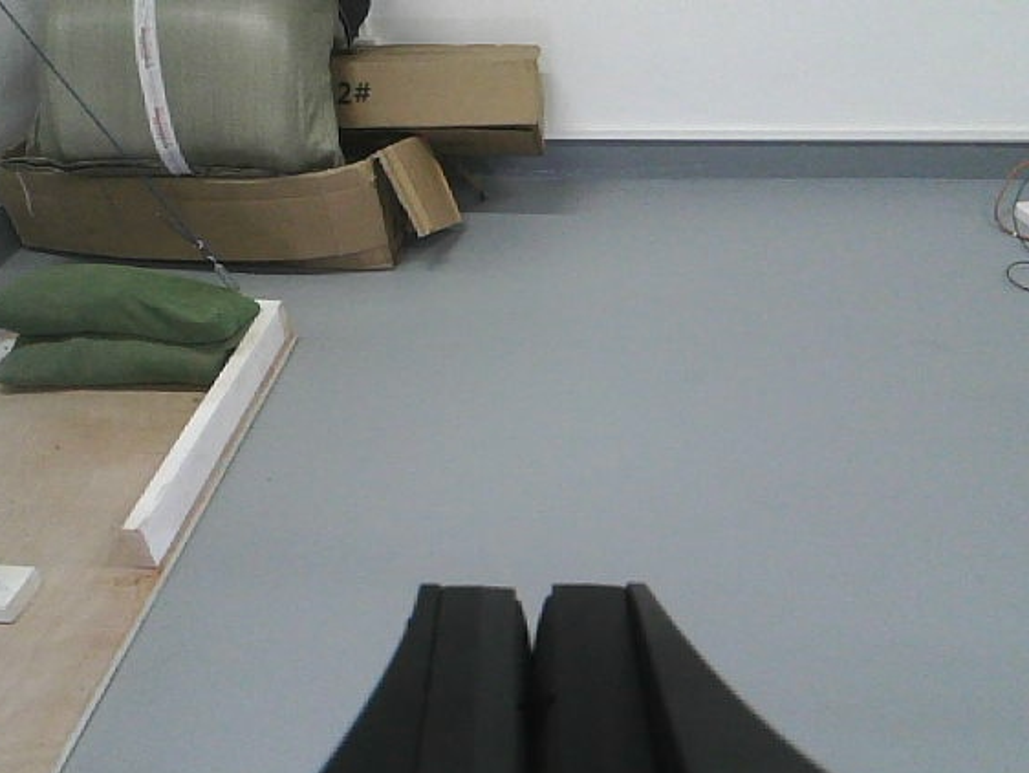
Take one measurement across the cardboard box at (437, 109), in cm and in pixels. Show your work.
True size: about 25.6 cm
Opposite edges: (437, 46), (437, 151)
Size in pixels = 151 - 46 = 105 px
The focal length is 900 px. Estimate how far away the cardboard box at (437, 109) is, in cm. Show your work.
Distance from the camera = focal length * true size / size in pixels = 900 * 25.6 / 105 = 219.4 cm
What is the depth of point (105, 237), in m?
2.145
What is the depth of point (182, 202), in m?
2.032
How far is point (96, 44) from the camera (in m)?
1.886
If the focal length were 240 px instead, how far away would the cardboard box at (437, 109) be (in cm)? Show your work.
Distance from the camera = focal length * true size / size in pixels = 240 * 25.6 / 105 = 58.5 cm
